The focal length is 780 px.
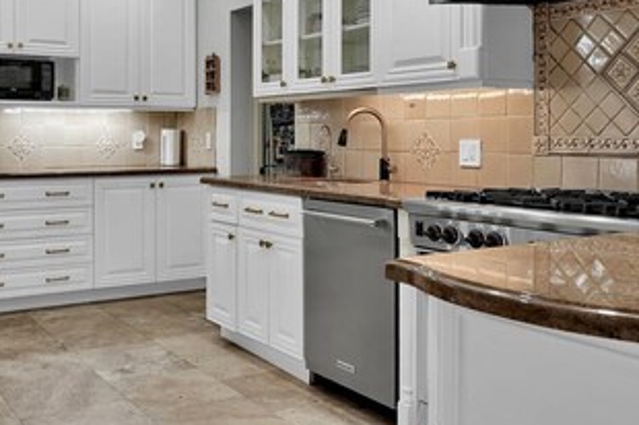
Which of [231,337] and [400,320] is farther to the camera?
[231,337]

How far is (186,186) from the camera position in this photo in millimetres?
5634

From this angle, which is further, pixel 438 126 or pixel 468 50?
pixel 438 126

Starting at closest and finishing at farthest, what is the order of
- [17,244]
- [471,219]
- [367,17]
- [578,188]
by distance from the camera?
1. [471,219]
2. [578,188]
3. [367,17]
4. [17,244]

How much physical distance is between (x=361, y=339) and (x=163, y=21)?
3.42 metres

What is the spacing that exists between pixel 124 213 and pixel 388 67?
2510mm

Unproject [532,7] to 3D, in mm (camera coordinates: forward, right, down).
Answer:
(3366, 902, -876)

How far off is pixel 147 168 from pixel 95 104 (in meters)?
0.69

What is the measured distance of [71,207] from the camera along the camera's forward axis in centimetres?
514

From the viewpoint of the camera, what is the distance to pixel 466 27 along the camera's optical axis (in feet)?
10.7

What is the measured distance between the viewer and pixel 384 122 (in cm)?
417

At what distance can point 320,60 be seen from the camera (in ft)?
13.4

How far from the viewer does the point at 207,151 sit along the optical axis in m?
5.87

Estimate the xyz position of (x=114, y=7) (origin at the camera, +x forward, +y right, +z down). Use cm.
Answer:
(550, -149, -148)

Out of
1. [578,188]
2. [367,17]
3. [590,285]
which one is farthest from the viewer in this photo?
[367,17]

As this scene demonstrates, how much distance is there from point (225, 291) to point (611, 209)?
2304 mm

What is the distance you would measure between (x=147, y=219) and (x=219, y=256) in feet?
4.58

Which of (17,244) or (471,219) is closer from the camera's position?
(471,219)

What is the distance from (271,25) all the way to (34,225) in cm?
204

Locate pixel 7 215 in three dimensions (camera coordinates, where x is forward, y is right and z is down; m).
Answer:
(4.92, -2.01, 0.02)

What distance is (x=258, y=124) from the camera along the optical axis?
5.61m

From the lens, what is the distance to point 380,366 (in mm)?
3157

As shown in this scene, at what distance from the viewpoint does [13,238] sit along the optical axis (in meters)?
4.96
